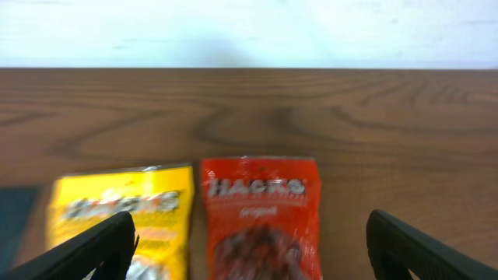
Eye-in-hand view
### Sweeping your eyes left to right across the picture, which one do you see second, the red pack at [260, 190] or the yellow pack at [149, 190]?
the red pack

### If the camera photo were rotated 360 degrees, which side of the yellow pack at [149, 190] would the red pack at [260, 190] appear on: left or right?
right

